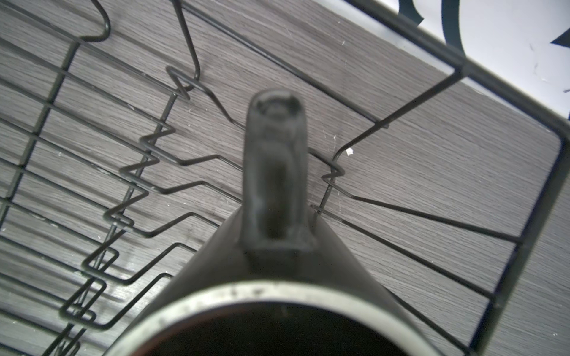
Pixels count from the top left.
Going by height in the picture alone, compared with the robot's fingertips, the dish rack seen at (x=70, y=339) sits lower.
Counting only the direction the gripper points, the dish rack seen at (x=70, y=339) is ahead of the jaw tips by 1.4 in.
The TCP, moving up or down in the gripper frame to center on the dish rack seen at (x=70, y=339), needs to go 4.3 in down.
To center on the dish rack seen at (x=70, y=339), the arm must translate left.
